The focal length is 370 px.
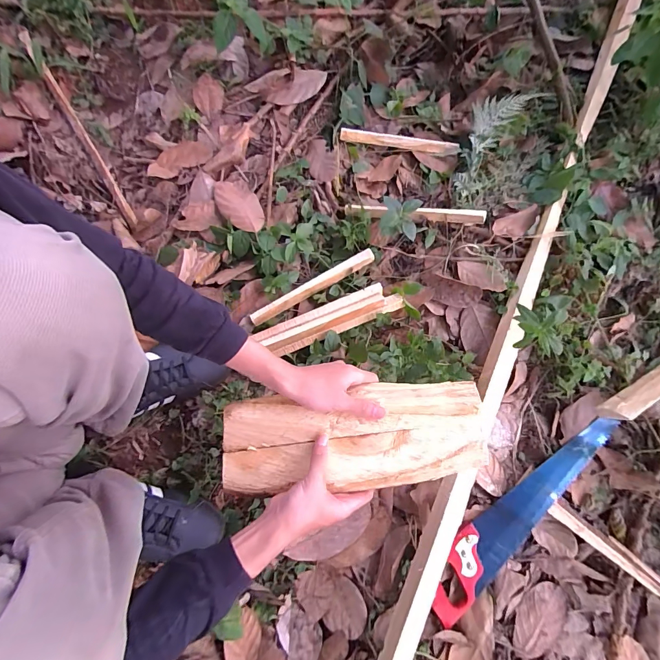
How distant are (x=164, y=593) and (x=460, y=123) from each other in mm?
892

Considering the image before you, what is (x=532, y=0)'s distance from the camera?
0.670 meters

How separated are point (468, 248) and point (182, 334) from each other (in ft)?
1.716

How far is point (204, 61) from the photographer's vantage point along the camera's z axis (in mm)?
700

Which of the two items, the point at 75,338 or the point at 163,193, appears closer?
the point at 75,338

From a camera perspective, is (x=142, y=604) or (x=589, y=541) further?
(x=589, y=541)

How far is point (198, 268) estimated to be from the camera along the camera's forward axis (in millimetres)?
658

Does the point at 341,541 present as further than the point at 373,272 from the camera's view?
No

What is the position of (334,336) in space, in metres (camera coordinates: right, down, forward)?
(0.008, 0.011, 0.648)

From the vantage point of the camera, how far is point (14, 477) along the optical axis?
402mm

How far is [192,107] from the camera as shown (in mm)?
726

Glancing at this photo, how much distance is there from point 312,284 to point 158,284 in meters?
0.307

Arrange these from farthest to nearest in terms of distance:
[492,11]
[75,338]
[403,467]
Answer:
1. [492,11]
2. [403,467]
3. [75,338]

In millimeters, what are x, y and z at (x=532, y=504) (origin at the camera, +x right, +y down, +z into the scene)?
(350, 301, 629)

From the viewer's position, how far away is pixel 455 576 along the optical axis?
0.608m

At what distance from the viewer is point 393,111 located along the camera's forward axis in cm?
74.6

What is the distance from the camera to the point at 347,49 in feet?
2.429

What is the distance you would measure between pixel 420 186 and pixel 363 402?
475 millimetres

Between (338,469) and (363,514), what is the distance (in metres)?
0.175

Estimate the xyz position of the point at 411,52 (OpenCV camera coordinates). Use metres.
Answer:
(0.185, -0.626, 0.816)

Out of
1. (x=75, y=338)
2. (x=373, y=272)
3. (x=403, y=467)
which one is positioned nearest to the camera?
(x=75, y=338)

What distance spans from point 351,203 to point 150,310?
0.457 meters

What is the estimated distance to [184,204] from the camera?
0.683 meters
